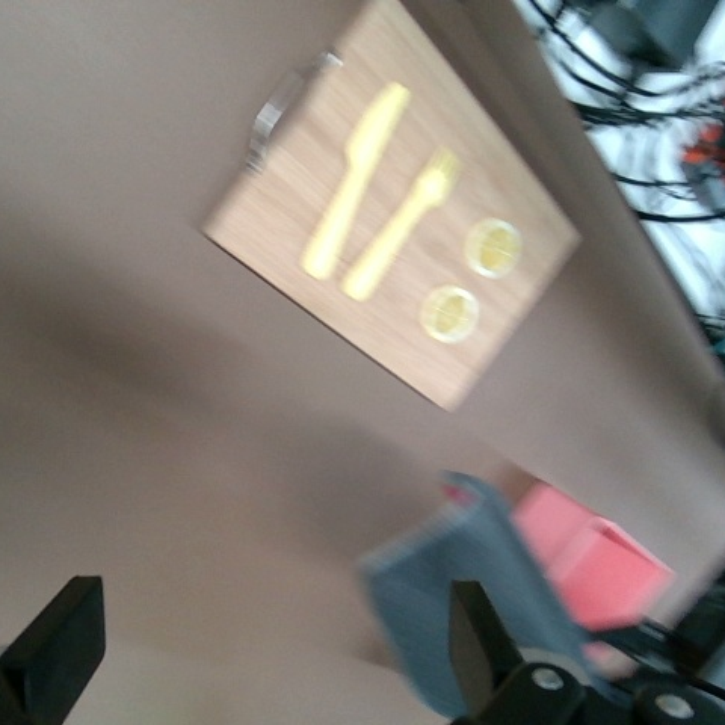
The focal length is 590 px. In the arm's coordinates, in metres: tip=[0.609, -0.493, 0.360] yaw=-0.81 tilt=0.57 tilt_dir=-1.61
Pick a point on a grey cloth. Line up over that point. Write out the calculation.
Grey cloth: pixel (478, 559)
Going straight down, the gripper lands at: (112, 253)
Gap right in the picture ≈ 0.156 m
Gap up in the picture ≈ -0.138 m
Picture right, in the arm's axes = (cos(yaw), sin(yaw)) = (cos(-0.81), sin(-0.81)) = (0.689, -0.724)
Picture up, in the arm's axes = (-sin(yaw), cos(yaw)) = (0.724, 0.689)
Move = gap right × picture right + gap up × picture up = 0.156 × (0.689, -0.724) + (-0.138) × (0.724, 0.689) = (0.008, -0.208) m
Target = tip + move = (0.609, -0.493) + (0.008, -0.208) = (0.617, -0.701) m
Distance to move = √(0.008² + (-0.208)²) = 0.208 m
Lined up to begin with (within 0.02 m)? 0.208 ≥ 0.02, so no
